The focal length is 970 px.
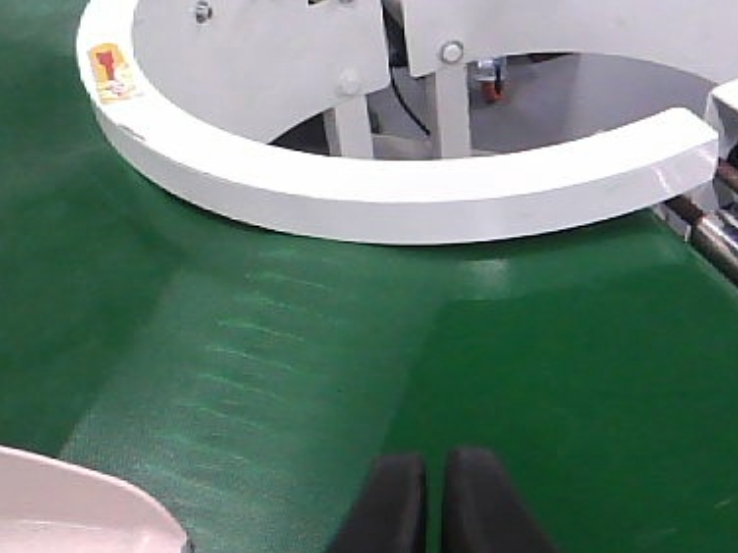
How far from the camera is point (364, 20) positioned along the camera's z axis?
3.330 feet

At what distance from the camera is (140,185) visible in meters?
0.648

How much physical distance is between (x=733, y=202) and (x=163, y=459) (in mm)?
355

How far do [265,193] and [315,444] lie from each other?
16.8 centimetres

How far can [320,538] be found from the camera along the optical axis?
1.398 ft

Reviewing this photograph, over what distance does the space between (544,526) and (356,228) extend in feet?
0.710

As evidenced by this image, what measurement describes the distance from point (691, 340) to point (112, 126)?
392 millimetres

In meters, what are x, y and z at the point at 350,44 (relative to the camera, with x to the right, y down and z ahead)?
(-0.018, -0.243, 1.023)

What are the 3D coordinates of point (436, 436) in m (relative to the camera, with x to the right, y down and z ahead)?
(0.032, 0.076, 0.460)

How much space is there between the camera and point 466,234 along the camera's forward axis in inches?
21.61

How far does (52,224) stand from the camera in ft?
2.064

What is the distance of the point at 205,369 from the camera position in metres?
0.513

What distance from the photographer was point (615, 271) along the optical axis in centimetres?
52.7

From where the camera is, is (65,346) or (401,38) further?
(401,38)

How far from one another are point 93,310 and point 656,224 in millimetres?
324

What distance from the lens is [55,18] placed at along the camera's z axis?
0.858m

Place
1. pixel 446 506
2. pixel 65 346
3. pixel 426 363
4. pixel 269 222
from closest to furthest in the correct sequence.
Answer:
pixel 446 506 < pixel 426 363 < pixel 65 346 < pixel 269 222

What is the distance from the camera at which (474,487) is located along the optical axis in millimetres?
104

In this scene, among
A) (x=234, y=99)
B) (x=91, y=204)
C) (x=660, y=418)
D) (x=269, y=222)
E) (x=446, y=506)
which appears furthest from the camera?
(x=234, y=99)

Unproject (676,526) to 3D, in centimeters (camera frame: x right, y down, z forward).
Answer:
(13.0, 10.6, 40.5)

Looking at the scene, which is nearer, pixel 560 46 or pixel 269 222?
pixel 269 222

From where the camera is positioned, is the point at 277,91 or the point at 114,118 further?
the point at 277,91

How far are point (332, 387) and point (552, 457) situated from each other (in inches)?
4.62
